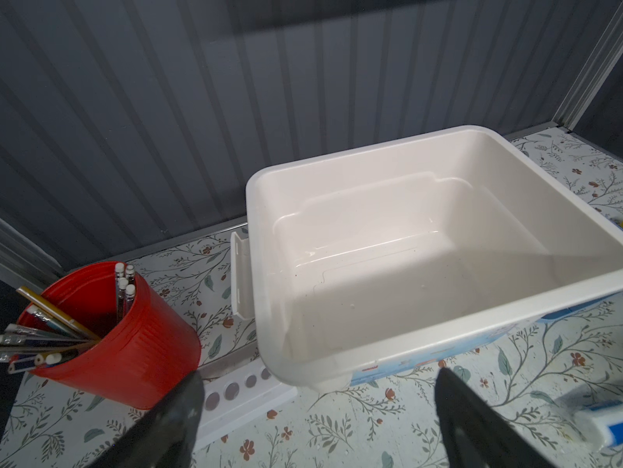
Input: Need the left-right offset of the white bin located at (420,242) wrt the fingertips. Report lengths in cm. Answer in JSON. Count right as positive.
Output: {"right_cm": 17.9}
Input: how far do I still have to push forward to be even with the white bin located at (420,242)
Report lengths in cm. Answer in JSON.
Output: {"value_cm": 32.9}
